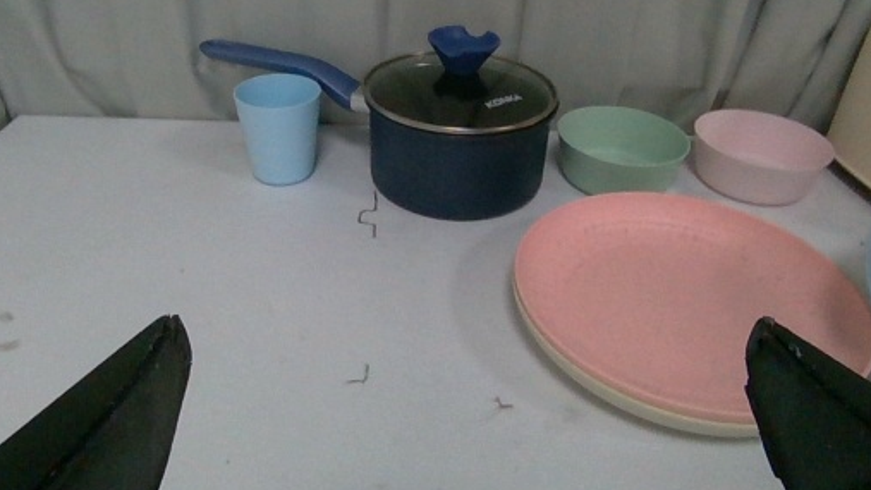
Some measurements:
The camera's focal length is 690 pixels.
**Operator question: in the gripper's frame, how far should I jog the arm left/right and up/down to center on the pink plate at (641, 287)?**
17.3 centimetres to the right; 24.8 centimetres down.

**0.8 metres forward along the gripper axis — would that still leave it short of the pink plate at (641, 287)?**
no

